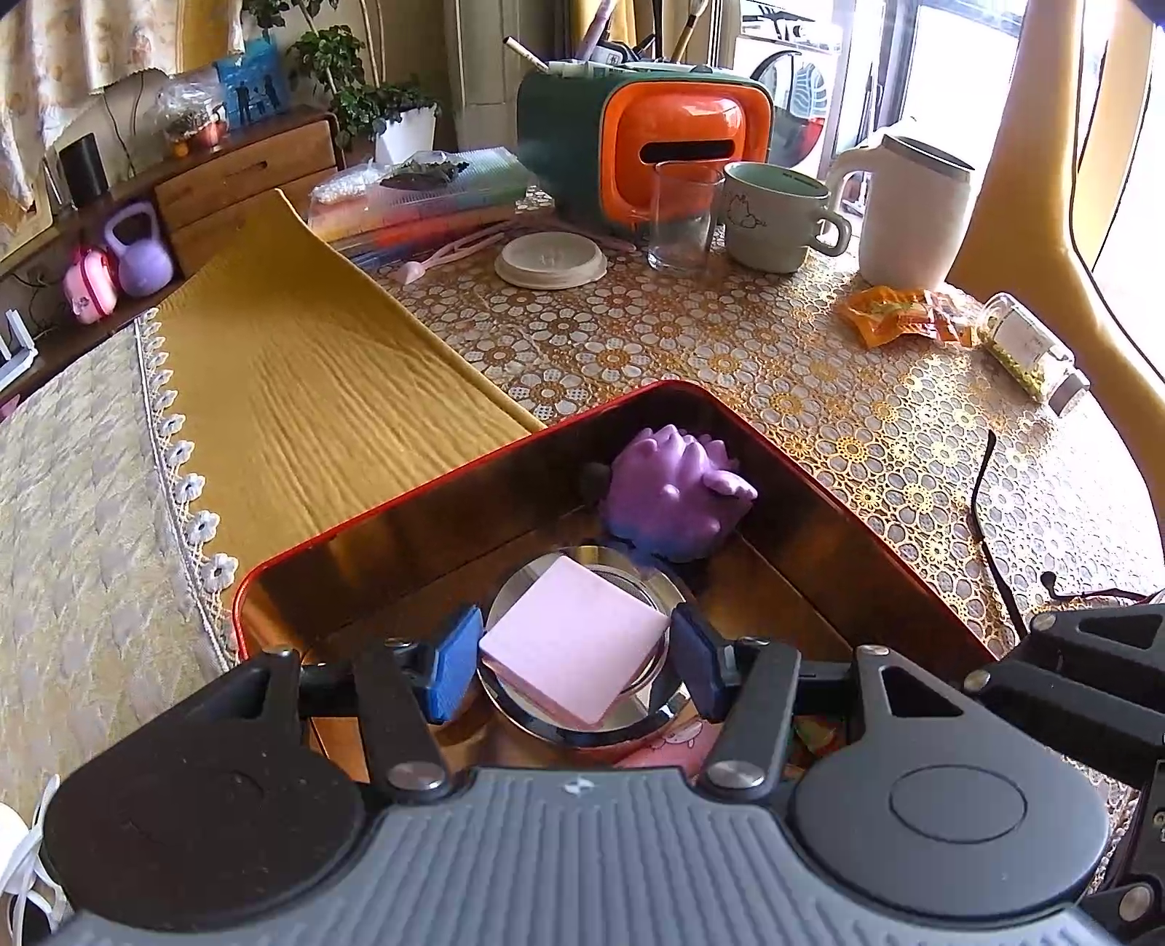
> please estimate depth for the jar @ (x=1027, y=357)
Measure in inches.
Around 11.6 in.
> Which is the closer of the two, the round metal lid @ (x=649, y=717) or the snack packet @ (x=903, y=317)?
The round metal lid, I think.
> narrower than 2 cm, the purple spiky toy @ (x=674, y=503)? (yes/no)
no
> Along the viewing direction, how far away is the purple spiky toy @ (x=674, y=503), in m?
It's roughly 0.175 m from the lens.
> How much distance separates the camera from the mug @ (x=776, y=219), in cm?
It's 35.2 cm away.
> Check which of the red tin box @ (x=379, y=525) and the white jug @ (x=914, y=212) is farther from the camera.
The more distant is the white jug.
